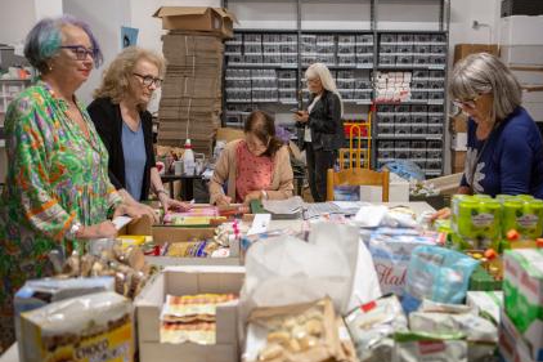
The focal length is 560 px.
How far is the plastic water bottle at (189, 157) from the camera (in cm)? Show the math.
Endpoints: (186, 138), (190, 176)
True size ≈ 30.0 cm
Size in pixels = √((190 - 186)² + (176 - 138)²) = 38 px
Depth = focal length · true size / size in pixels = 560 · 30.0 / 38 = 442.1 cm
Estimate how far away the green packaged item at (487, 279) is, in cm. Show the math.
Endpoints: (469, 282), (502, 282)
True size ≈ 8.0 cm
Size in pixels = 502 - 469 = 33 px
Depth = focal length · true size / size in pixels = 560 · 8.0 / 33 = 135.8 cm
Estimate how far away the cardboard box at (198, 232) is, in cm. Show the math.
Endpoints: (148, 258), (239, 255)
True size ≈ 36.2 cm
Size in pixels = √((239 - 148)² + (258 - 255)²) = 91 px
Depth = focal length · true size / size in pixels = 560 · 36.2 / 91 = 222.8 cm
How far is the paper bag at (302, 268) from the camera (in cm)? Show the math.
Endpoints: (240, 294), (380, 289)
True size ≈ 32.0 cm
Size in pixels = √((380 - 240)² + (294 - 289)²) = 140 px
Depth = focal length · true size / size in pixels = 560 · 32.0 / 140 = 128.0 cm
